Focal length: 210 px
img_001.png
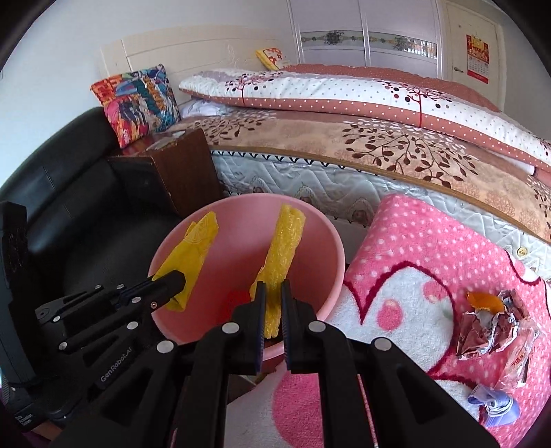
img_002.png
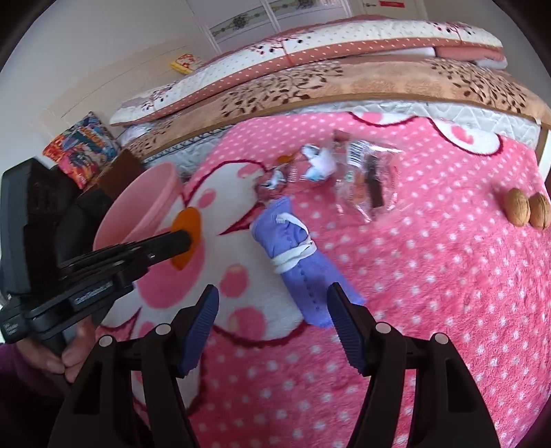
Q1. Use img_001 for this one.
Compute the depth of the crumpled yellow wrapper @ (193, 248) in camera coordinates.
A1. 7.0 in, roughly.

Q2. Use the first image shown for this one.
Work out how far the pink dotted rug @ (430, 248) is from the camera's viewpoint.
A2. I'd say 8.3 in.

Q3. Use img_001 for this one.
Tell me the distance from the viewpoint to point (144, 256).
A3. I'd estimate 19.4 in.

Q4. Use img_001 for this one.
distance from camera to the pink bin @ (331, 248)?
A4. It's about 8.6 in away.

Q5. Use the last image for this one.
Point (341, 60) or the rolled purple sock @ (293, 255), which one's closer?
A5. The rolled purple sock @ (293, 255), it seems.

